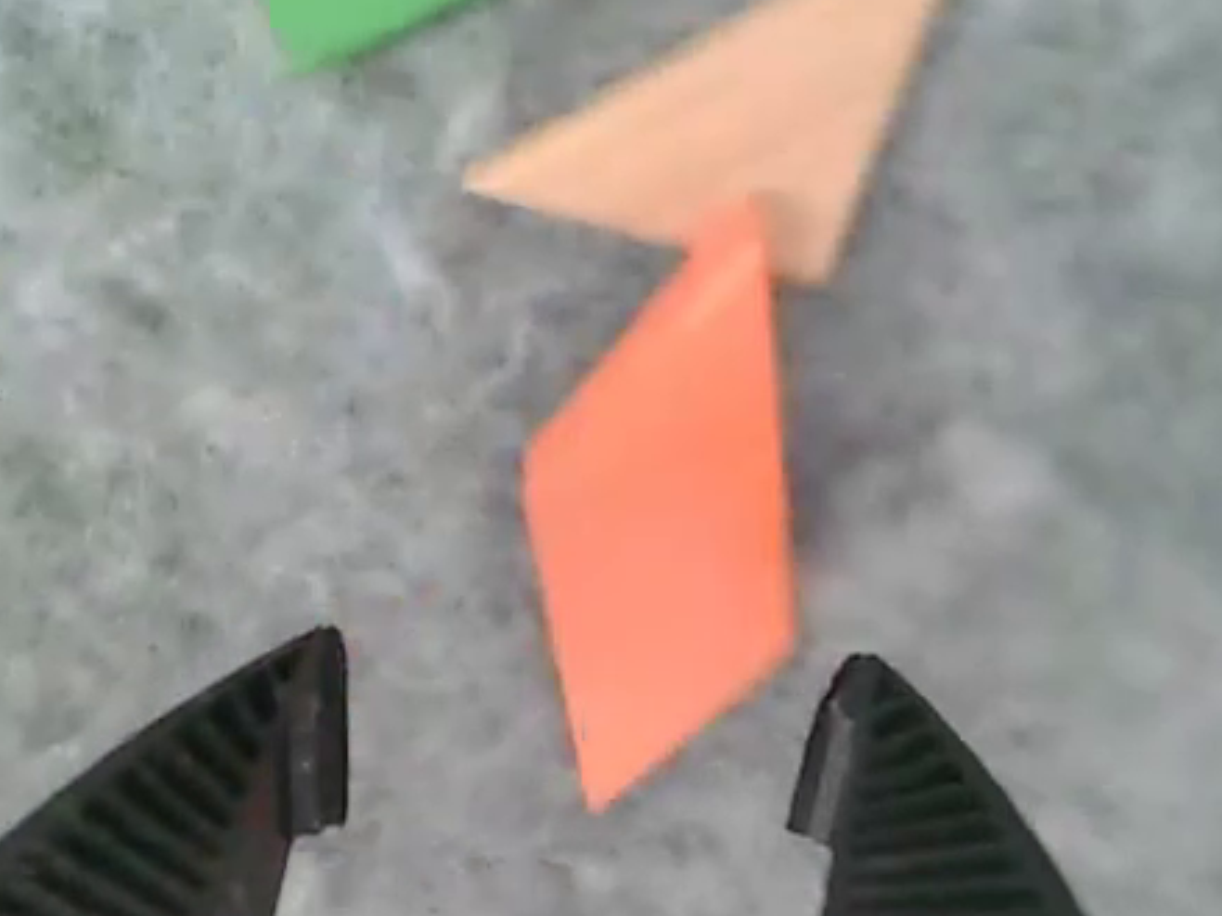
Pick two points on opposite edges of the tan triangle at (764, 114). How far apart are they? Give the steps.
Physical size: about 2.7 cm
Opposite edges: (713, 25), (842, 250)
Size in the image = sqrt((842 - 713)^2 + (250 - 25)^2) = 259 px
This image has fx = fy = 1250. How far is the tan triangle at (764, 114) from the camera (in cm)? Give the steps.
Distance from the camera = focal length * physical size / size in the image = 1250 * 2.7 / 259 = 13.0 cm
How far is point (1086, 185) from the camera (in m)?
0.128
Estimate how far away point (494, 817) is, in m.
0.168
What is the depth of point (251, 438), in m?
0.145
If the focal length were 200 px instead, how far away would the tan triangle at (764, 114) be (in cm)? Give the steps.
Distance from the camera = focal length * physical size / size in the image = 200 * 2.7 / 259 = 2.1 cm
